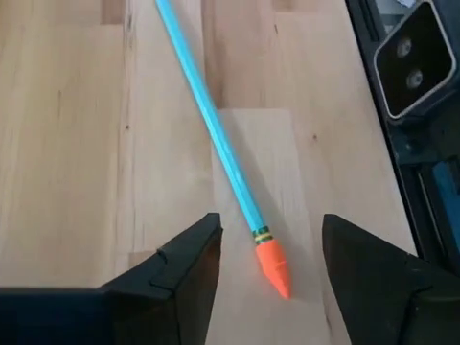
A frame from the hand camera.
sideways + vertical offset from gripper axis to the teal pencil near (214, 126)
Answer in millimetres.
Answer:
You'd move 28 millimetres left and 25 millimetres up.
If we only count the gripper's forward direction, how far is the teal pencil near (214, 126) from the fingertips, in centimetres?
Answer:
Approximately 5.9 centimetres.
